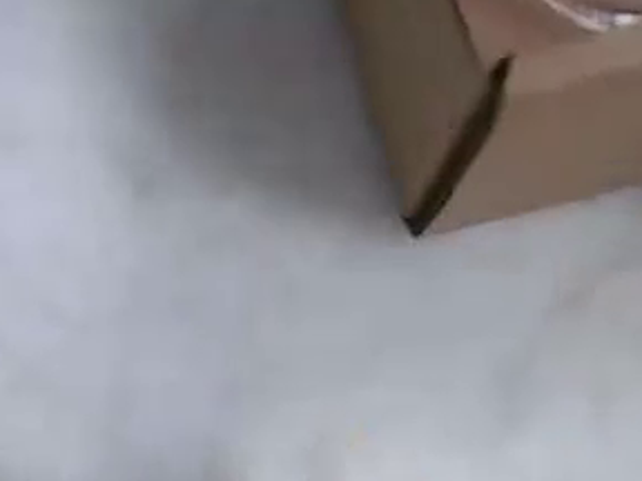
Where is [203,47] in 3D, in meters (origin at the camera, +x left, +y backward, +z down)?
(0.021, -0.184, -0.035)

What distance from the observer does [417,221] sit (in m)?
0.169

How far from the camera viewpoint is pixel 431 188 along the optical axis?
0.507 ft

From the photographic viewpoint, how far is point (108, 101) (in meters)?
0.181

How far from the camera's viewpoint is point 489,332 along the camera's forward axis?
0.573 ft

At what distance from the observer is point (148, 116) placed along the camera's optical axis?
0.180 meters

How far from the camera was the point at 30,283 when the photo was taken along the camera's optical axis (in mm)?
171

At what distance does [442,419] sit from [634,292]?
38 mm

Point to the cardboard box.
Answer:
(569, 121)

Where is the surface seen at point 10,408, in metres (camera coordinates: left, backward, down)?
(0.053, -0.165, 0.028)

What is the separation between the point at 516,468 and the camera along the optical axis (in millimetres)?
169

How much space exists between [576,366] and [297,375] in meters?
0.046

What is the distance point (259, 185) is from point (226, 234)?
1.1 cm

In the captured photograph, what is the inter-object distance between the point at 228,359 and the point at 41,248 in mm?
38

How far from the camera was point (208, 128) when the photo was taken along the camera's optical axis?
0.592 ft
